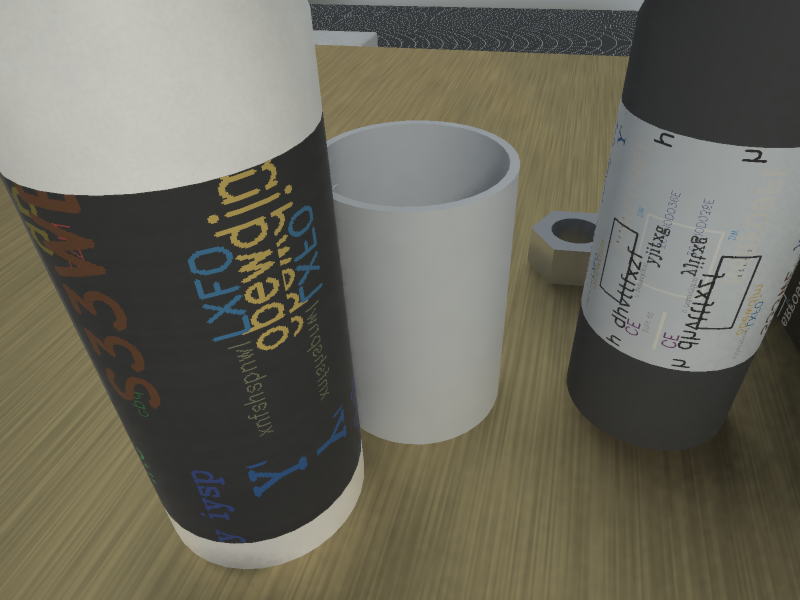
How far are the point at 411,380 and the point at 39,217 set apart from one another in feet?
0.39

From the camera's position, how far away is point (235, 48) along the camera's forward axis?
3.81 inches

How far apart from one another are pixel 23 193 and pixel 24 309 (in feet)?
0.72

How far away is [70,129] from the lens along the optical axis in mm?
95

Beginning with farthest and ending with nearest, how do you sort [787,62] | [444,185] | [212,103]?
[444,185] > [787,62] > [212,103]

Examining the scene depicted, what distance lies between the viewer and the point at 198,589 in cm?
17.6

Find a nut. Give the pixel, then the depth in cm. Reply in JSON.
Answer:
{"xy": [559, 253], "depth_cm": 28.1}

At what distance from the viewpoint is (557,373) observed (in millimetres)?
243

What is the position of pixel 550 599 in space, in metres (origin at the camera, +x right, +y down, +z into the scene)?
(0.044, 0.088, 0.170)

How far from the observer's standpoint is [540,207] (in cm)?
35.4

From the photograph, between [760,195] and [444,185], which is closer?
[760,195]

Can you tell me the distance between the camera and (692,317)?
0.569ft

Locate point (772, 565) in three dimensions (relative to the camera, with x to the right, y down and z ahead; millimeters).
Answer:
(113, 80, 176)

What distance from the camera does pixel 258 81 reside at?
0.337ft

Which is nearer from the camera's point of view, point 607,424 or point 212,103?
point 212,103

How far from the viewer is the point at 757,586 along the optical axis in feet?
0.56

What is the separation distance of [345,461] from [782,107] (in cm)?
14.8
